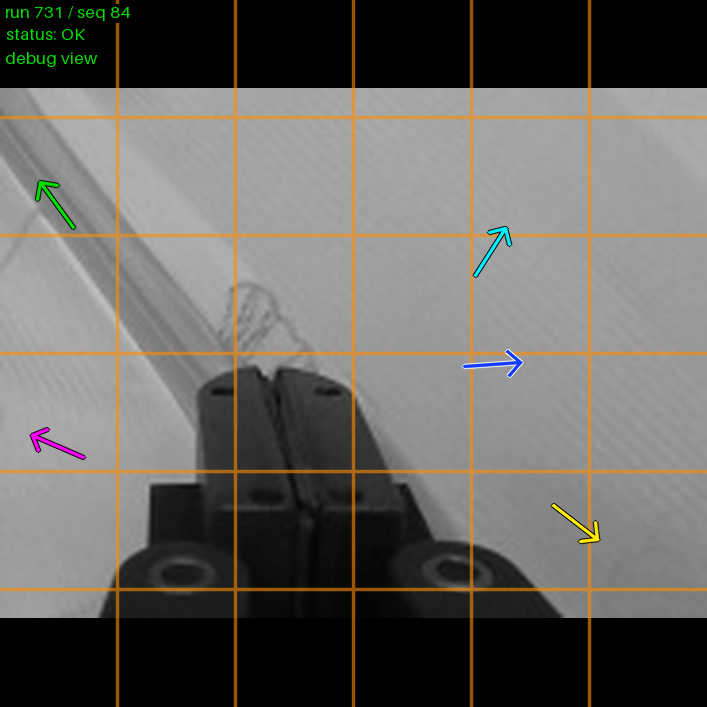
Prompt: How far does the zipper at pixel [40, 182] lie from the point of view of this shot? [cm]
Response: 15.4cm

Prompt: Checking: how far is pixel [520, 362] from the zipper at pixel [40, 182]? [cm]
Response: 9.4cm

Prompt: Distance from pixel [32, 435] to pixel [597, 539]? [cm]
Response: 8.8cm

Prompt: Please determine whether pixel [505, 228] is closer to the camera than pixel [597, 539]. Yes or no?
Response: No

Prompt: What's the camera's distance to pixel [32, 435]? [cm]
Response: 13.1cm

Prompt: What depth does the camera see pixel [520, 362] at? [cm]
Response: 13.7cm

